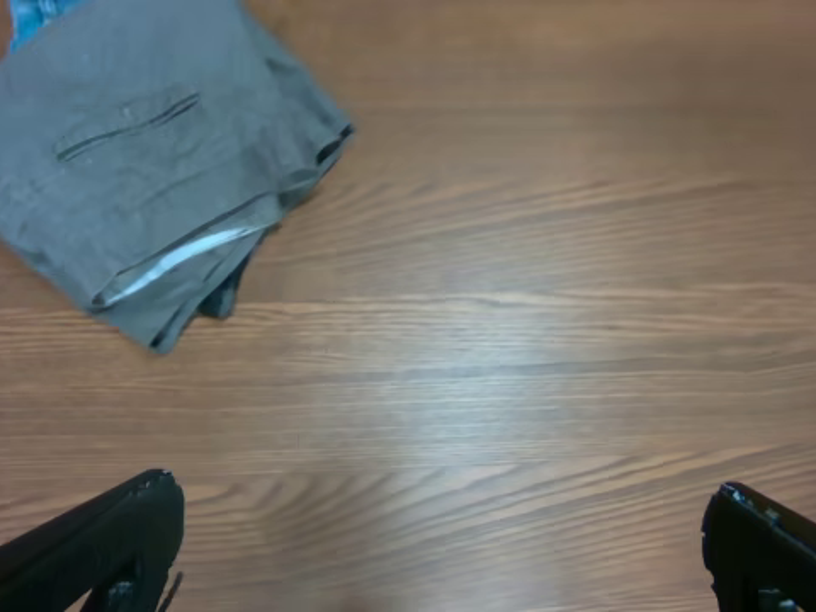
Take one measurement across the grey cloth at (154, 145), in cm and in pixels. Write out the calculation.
True size ≈ 30.0 cm
Endpoints: (31, 266), (268, 35)
Size in pixels = sqrt((268 - 31)^2 + (266 - 35)^2) = 331 px
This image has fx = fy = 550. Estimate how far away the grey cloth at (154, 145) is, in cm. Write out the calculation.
Depth = focal length * true size / size in pixels = 550 * 30.0 / 331 = 49.8 cm
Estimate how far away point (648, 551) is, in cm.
49.5
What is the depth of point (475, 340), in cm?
53.1
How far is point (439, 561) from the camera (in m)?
0.477
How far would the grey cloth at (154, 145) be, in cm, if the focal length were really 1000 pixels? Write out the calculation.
Depth = focal length * true size / size in pixels = 1000 * 30.0 / 331 = 90.6 cm
